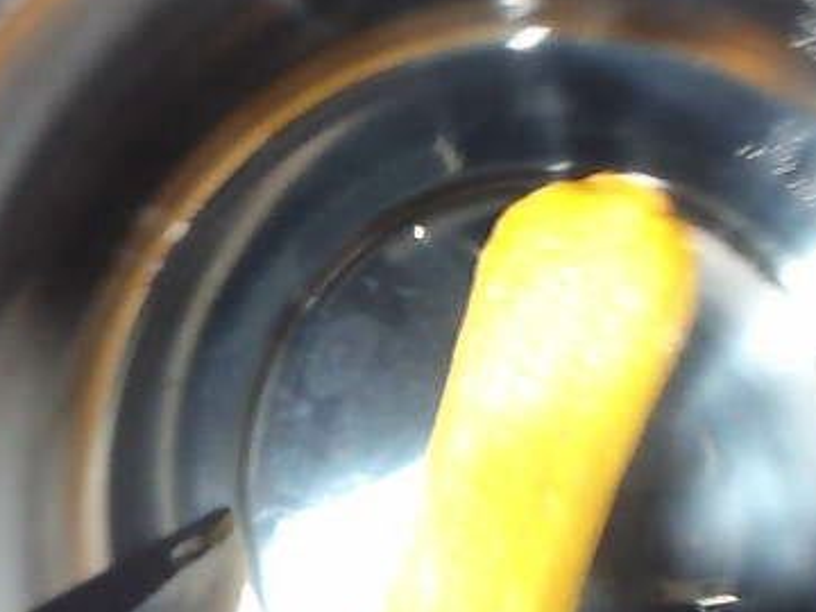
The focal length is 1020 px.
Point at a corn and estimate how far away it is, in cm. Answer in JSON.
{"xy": [581, 304], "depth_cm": 16.7}
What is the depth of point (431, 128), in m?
0.23
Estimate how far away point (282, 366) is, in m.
0.24
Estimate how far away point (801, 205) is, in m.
0.22
